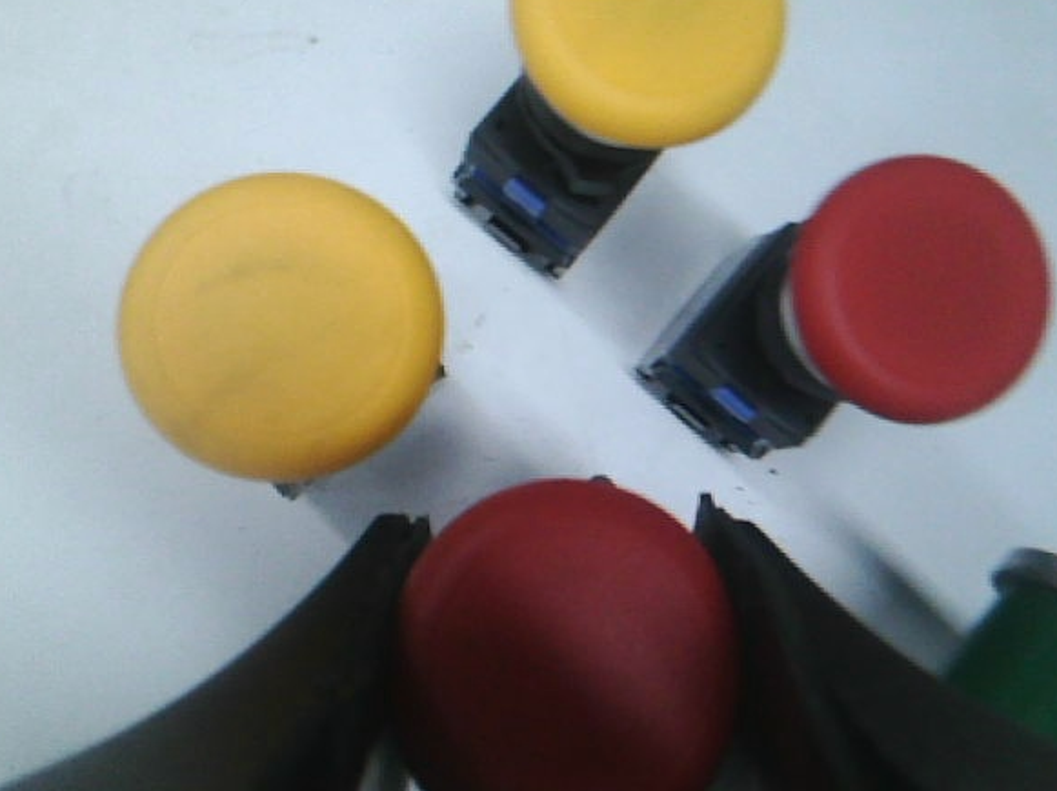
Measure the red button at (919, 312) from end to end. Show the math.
True size: about 3.7 cm
Edge pixels: (919, 157), (919, 420)
Size in pixels = 420 - 157 = 263 px
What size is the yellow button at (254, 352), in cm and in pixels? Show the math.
True size: about 3.8 cm
Edge pixels: (169, 438), (393, 214)
Size in pixels = sqrt((393 - 169)^2 + (438 - 214)^2) = 317 px
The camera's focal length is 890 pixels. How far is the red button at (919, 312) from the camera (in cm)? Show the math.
Depth = focal length * true size / size in pixels = 890 * 3.7 / 263 = 12.5 cm
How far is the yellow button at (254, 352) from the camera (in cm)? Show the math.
Depth = focal length * true size / size in pixels = 890 * 3.8 / 317 = 10.7 cm
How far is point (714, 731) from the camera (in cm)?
9.5
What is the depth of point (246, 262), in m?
0.11
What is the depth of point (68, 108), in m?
0.18
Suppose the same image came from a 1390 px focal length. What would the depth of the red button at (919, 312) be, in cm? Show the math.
Depth = focal length * true size / size in pixels = 1390 * 3.7 / 263 = 19.6 cm
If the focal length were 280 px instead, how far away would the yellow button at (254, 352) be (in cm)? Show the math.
Depth = focal length * true size / size in pixels = 280 * 3.8 / 317 = 3.4 cm
